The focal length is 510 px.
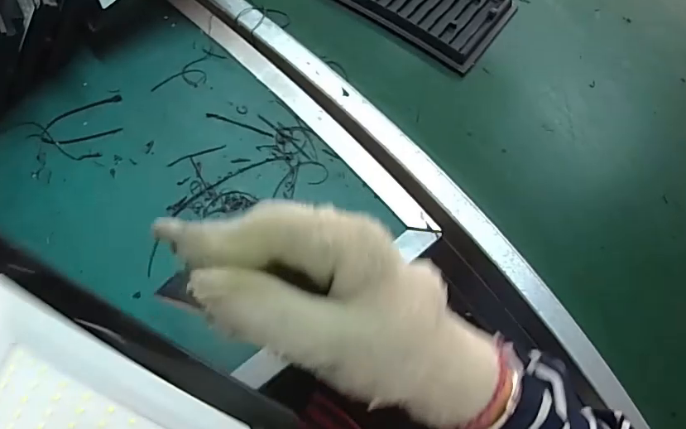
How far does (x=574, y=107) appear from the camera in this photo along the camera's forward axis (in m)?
0.456

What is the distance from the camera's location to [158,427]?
8.85 inches

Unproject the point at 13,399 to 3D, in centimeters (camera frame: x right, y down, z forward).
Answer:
(-14.8, 8.2, 18.5)

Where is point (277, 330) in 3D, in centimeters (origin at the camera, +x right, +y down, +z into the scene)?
(-2.7, 4.9, 21.0)

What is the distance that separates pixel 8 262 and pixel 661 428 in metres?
0.484

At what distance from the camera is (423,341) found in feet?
0.719

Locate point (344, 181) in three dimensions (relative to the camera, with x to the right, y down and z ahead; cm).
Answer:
(0.2, -2.5, 39.6)

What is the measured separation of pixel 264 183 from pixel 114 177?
4.94 inches

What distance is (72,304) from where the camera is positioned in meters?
0.204

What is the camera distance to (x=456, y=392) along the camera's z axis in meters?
0.236

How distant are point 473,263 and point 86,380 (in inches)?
12.39

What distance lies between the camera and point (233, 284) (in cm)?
20.9

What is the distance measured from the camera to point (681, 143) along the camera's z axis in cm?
46.2

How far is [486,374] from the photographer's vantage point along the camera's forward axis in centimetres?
24.0

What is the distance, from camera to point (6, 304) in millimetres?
186

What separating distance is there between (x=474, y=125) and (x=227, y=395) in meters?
0.316
